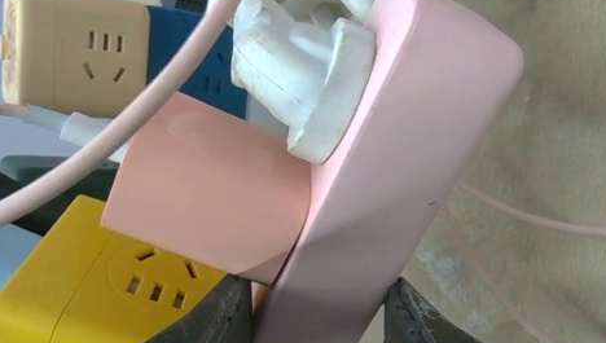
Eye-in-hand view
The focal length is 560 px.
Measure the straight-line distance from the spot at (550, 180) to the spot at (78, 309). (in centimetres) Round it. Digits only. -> 15
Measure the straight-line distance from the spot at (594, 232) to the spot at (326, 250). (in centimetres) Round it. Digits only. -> 10
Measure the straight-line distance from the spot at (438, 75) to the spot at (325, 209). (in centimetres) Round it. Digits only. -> 4
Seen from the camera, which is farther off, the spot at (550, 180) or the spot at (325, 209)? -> spot at (550, 180)
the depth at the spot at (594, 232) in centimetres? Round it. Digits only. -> 17
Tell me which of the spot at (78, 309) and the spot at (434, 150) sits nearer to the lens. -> spot at (434, 150)
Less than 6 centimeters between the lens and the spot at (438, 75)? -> No
